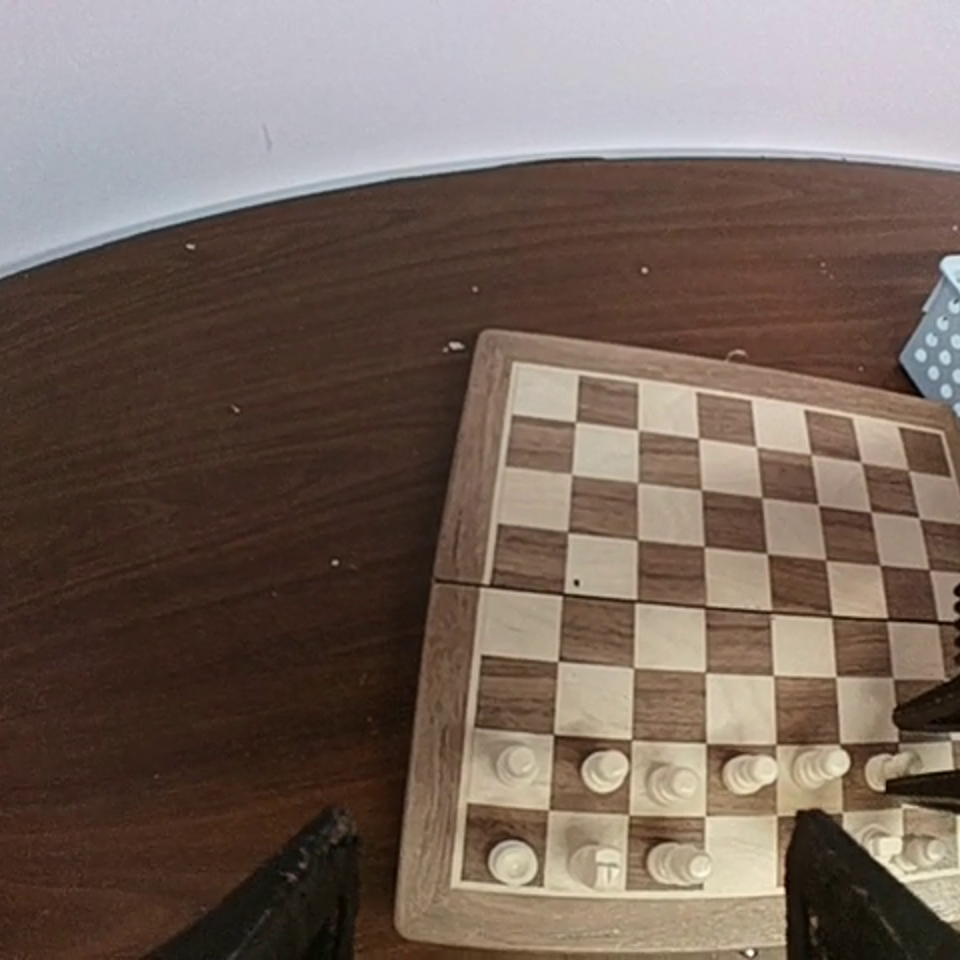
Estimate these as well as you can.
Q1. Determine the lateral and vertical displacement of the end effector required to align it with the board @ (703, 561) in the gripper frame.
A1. right: 5.6 centimetres; down: 5.9 centimetres

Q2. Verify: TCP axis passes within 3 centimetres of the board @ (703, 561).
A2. no

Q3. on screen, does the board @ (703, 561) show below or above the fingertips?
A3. above

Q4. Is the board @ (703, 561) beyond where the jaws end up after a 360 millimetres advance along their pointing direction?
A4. no

